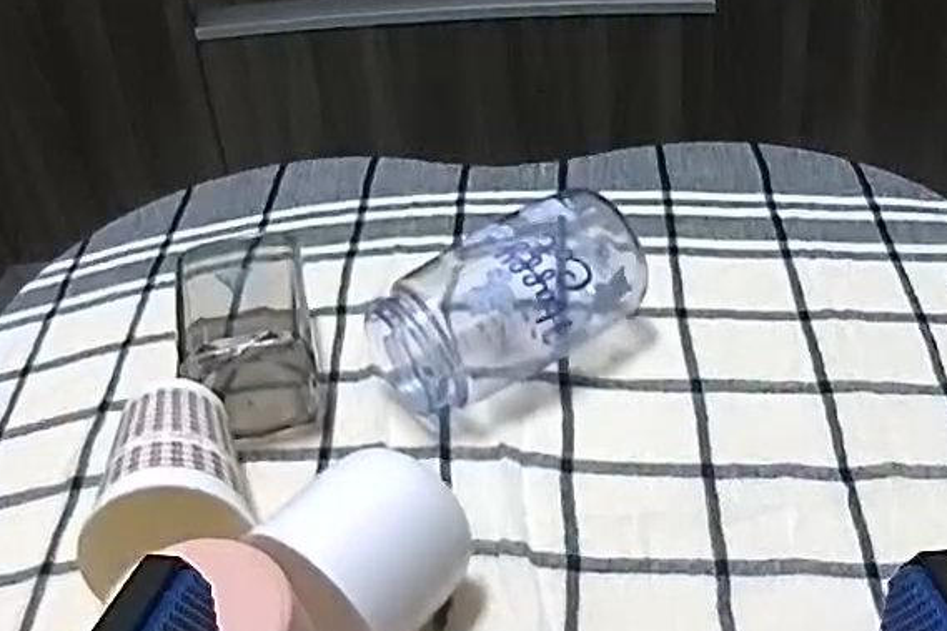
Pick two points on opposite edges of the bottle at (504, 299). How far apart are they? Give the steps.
Real size ≈ 7.0 cm
Edges: (466, 234), (545, 367)
Size in the image = √((545 − 466)² + (367 − 234)²) = 155 px
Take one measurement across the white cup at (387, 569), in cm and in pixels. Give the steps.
Real size ≈ 6.3 cm
Edges: (313, 483), (429, 618)
Size in the image = √((429 − 313)² + (618 − 483)²) = 178 px
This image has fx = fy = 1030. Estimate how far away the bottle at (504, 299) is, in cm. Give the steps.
Distance = focal length × real size / size in the image = 1030 × 7.0 / 155 = 46.5 cm
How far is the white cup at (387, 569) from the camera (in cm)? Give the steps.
Distance = focal length × real size / size in the image = 1030 × 6.3 / 178 = 36.5 cm
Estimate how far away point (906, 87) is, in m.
1.102
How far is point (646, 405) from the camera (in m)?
0.474
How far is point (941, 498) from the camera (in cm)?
40.9
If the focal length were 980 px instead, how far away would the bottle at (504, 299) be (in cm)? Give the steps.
Distance = focal length × real size / size in the image = 980 × 7.0 / 155 = 44.3 cm
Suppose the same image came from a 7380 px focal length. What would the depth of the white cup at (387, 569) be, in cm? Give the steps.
Distance = focal length × real size / size in the image = 7380 × 6.3 / 178 = 261.2 cm
